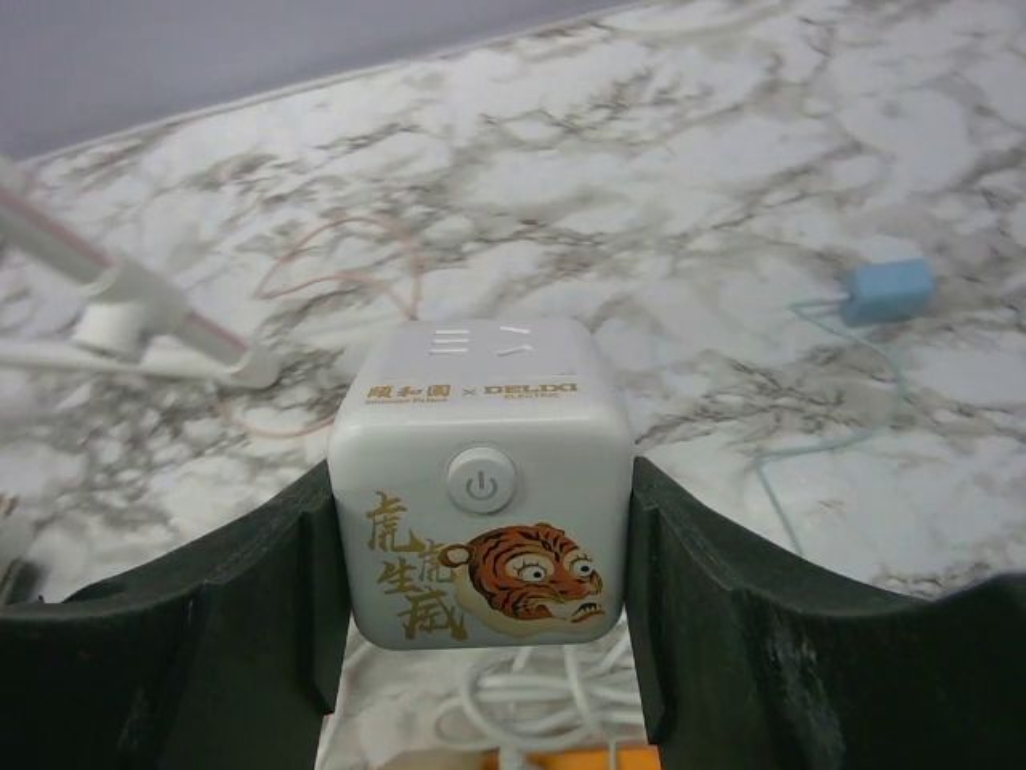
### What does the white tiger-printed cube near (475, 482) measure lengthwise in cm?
close to 7.7 cm

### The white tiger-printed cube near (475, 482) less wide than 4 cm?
No

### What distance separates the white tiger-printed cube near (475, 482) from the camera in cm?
That's 11.3 cm.

